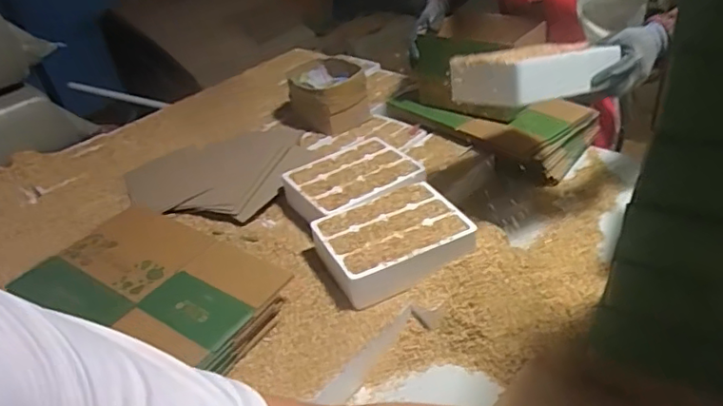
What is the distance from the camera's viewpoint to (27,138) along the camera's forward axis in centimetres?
155.3

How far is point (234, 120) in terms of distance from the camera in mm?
1676

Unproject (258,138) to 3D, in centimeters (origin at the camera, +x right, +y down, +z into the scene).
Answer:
(-26.4, -16.6, 145.1)

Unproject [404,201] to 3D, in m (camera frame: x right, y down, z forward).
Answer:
(0.082, -0.004, 1.069)

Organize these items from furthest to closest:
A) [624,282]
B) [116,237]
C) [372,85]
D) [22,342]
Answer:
[372,85] → [116,237] → [624,282] → [22,342]

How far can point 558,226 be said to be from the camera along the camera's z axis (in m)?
1.157

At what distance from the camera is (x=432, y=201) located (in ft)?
3.474

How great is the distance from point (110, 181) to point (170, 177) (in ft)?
0.524

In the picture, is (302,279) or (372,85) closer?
(302,279)

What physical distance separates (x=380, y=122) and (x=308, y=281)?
0.614 meters

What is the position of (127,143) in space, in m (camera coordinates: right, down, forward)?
(-0.665, -0.171, 1.617)

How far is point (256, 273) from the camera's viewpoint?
0.949 metres

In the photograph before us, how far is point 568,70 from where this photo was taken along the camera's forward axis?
3.141 feet

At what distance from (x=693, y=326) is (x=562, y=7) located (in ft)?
2.920

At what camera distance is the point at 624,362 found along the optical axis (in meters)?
0.736

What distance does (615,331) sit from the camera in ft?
2.454

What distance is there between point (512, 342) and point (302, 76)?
95.4 centimetres

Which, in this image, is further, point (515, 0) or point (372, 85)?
point (372, 85)

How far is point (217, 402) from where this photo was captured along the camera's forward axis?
28.4 cm

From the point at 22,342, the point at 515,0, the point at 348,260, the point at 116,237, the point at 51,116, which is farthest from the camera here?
the point at 51,116

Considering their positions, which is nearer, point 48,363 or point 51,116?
point 48,363

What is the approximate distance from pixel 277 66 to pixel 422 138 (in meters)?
0.714

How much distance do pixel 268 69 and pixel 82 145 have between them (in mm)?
626
